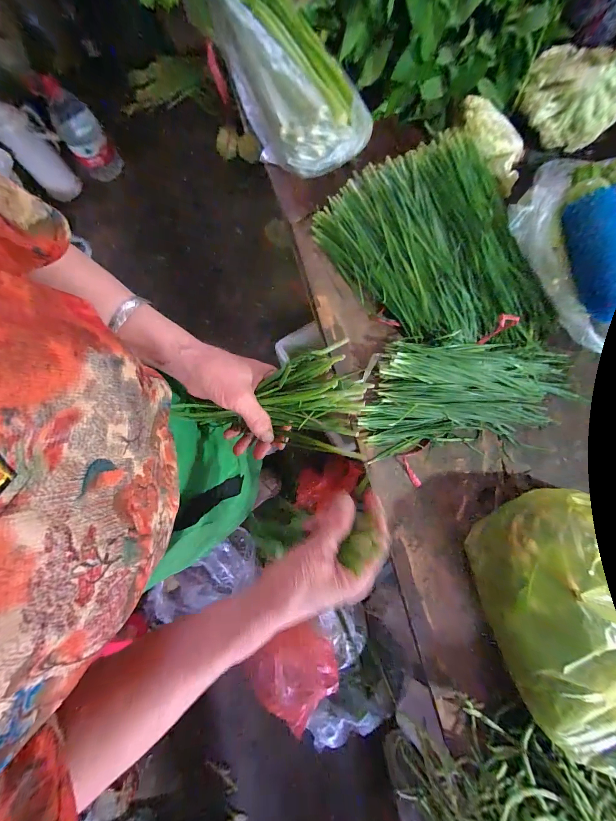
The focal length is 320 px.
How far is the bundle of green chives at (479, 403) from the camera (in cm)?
49.1
